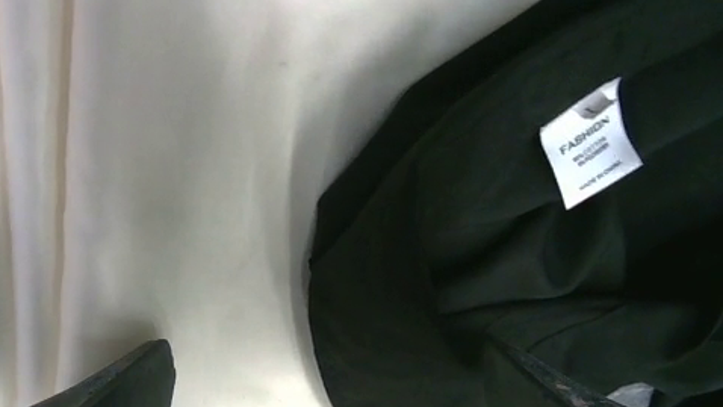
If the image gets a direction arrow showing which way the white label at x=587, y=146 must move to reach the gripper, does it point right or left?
left

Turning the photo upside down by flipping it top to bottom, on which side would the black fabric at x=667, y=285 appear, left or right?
right

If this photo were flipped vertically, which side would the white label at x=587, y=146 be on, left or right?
right

